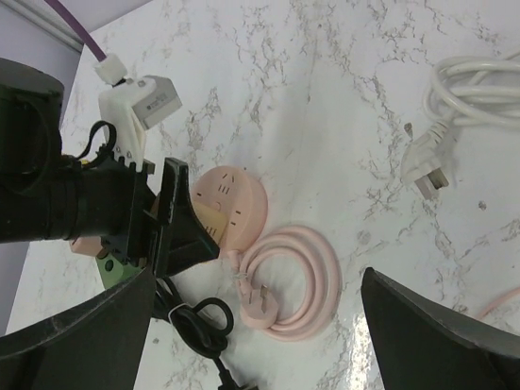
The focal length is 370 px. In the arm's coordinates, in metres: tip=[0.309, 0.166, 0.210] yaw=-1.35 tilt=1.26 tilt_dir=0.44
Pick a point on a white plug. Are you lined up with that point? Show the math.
White plug: at (421, 161)
Where the gripper would land if lowered straight down: (395, 315)
Offset right in the picture ≈ 0.044 m
Offset up in the picture ≈ 0.113 m
Picture right, in the arm's axes = (cos(yaw), sin(yaw)) = (cos(-1.35), sin(-1.35)) = (0.219, -0.976)
Picture up, in the arm's axes = (-sin(yaw), cos(yaw)) = (0.976, 0.219)
Move = offset right · picture right + offset up · picture up = 0.044 · (0.219, -0.976) + 0.113 · (0.976, 0.219) = (0.120, -0.018) m
Goal = tip + move = (0.309, 0.166) + (0.120, -0.018) = (0.429, 0.148) m
Distance to move = √(0.120² + (-0.018)²) = 0.121 m
Lined up (within 0.02 m)? 0.121 ≥ 0.02, so no
